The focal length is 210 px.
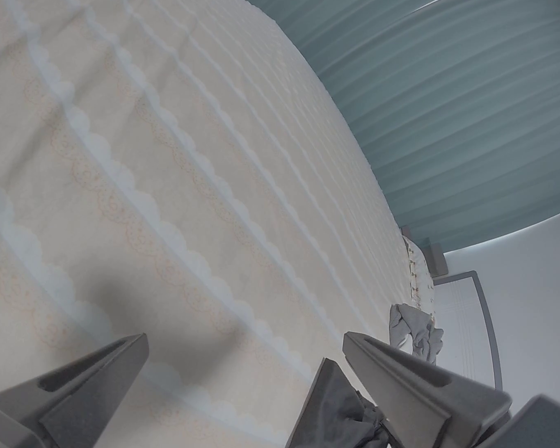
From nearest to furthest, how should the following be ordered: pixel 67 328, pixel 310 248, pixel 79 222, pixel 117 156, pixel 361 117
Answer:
pixel 67 328, pixel 79 222, pixel 117 156, pixel 310 248, pixel 361 117

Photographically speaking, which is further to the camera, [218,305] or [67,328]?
[218,305]

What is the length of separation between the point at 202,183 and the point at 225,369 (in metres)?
0.155

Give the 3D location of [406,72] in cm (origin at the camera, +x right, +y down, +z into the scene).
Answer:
(79.0, -90.1, 105.1)

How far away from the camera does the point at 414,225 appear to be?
1.586 meters

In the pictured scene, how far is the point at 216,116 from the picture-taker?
0.734ft

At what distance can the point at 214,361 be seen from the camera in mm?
132

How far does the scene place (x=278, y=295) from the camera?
211 mm

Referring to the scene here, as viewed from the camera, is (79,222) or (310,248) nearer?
(79,222)

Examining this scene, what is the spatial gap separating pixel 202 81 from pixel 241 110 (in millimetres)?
65

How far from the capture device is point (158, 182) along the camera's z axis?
0.471 feet

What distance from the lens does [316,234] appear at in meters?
0.319

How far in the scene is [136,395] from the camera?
0.273ft

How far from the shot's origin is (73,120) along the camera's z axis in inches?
3.85

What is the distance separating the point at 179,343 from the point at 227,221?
11.0 cm

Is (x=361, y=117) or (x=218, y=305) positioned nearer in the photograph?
(x=218, y=305)

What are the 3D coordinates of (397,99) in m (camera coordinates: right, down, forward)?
(0.749, -0.767, 1.159)

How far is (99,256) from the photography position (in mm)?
96

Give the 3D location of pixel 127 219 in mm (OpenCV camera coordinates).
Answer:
(-99, -4, 117)

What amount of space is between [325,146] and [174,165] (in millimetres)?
450

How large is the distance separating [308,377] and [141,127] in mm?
301

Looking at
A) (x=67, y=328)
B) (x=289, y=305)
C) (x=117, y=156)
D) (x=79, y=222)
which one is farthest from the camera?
(x=289, y=305)

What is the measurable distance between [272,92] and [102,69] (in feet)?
1.062
